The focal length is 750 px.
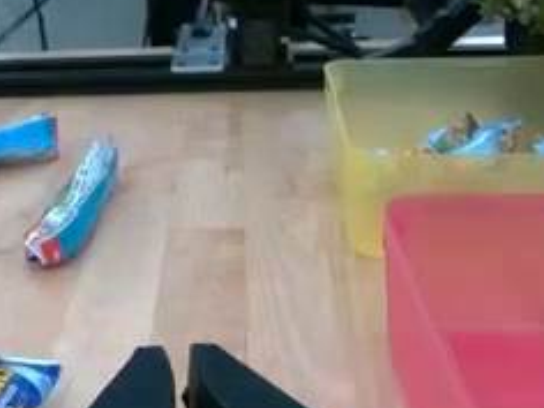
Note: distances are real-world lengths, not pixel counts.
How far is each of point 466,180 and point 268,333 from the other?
5.19 inches

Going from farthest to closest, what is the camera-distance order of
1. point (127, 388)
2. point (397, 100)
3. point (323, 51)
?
1. point (323, 51)
2. point (397, 100)
3. point (127, 388)

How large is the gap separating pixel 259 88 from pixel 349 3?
1.192 feet

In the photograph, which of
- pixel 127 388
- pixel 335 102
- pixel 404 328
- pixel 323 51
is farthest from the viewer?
pixel 323 51

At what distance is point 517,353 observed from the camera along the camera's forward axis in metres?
0.381

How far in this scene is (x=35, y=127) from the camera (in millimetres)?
570

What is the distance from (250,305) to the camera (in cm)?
40.9

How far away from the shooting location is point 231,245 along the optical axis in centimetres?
47.0

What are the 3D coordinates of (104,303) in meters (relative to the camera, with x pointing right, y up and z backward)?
(-0.092, -0.055, -0.405)

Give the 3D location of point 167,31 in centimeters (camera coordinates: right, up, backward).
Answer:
(-16.6, 27.0, -117.4)

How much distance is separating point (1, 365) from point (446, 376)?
181mm

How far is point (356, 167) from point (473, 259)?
89 mm

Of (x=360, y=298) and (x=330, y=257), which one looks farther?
(x=330, y=257)

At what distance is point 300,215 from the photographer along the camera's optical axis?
0.508 meters

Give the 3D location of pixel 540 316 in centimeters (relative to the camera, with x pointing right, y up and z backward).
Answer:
(12.6, -5.5, -39.3)

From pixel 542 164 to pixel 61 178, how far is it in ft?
1.070

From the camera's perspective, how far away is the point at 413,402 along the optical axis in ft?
1.080

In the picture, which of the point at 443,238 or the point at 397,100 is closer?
the point at 443,238

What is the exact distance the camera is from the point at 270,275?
43.9 cm

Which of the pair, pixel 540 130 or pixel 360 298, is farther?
pixel 540 130

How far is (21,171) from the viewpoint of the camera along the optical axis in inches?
22.28

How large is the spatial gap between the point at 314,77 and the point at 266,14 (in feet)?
0.246

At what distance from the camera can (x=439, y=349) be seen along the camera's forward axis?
27.6 cm
